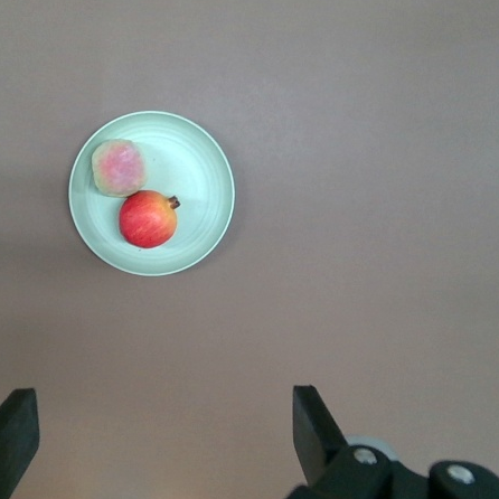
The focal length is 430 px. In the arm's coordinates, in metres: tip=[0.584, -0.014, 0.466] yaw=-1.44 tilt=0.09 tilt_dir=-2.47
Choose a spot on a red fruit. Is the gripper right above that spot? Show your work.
Red fruit: pixel (148, 216)
Spot straight below the gripper: (168, 223)
Error right in the picture ≈ -0.026 m
Error up in the picture ≈ 0.011 m
Picture right, in the arm's axes = (cos(yaw), sin(yaw)) = (cos(-1.44), sin(-1.44)) = (0.130, -0.991)
Picture up, in the arm's axes = (-sin(yaw), cos(yaw)) = (0.991, 0.130)
Move = error right × picture right + error up × picture up = -0.026 × (0.130, -0.991) + 0.011 × (0.991, 0.130) = (0.008, 0.027) m
Goal = tip + move = (0.584, -0.014) + (0.008, 0.027) = (0.592, 0.013) m
Length of the move = √(0.008² + 0.027²) = 0.028 m
Lined up (within 0.02 m)? 0.028 ≥ 0.02, so no
